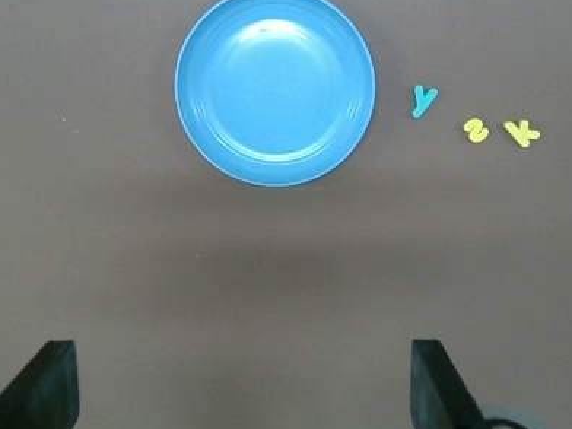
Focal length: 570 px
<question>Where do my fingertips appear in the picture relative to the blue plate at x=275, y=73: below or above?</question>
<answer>below</answer>
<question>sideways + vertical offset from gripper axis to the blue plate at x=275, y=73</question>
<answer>right: 0.3 centimeters / up: 9.2 centimeters</answer>
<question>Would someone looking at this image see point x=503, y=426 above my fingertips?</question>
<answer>no</answer>
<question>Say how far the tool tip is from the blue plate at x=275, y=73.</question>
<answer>42.7 centimeters</answer>
